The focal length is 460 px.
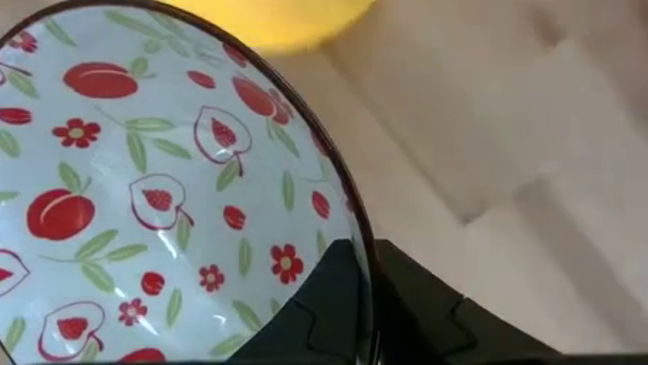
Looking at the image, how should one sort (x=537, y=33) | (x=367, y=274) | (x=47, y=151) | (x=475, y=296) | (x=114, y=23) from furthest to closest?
(x=475, y=296), (x=537, y=33), (x=47, y=151), (x=114, y=23), (x=367, y=274)

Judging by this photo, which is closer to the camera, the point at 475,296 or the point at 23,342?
the point at 23,342

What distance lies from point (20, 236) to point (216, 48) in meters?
0.095

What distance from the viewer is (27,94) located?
0.448 feet

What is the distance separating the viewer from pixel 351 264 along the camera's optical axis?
90 mm

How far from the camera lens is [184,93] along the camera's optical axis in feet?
0.437

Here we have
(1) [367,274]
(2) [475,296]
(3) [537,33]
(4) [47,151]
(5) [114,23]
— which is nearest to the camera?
(1) [367,274]

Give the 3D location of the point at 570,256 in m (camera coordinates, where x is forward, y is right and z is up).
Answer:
(0.221, 0.119, -0.036)

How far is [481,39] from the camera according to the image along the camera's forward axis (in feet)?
0.699

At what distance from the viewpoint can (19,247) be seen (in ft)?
0.494

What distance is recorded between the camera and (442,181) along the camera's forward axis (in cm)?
22.8

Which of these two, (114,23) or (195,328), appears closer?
(114,23)

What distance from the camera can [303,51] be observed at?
233 millimetres

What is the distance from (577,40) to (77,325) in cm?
22.9

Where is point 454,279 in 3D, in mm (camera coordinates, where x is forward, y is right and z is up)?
(236, 67, -50)

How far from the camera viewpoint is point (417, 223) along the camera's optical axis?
9.25 inches

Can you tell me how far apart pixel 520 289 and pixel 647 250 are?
0.194 feet

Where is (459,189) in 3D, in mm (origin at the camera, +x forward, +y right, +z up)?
(227, 67, -4)

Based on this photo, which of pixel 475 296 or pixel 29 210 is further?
pixel 475 296

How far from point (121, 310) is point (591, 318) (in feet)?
0.698

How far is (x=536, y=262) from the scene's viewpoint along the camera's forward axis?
0.225 m

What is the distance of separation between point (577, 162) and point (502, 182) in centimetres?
3.4

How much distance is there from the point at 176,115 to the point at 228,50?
3.8 centimetres
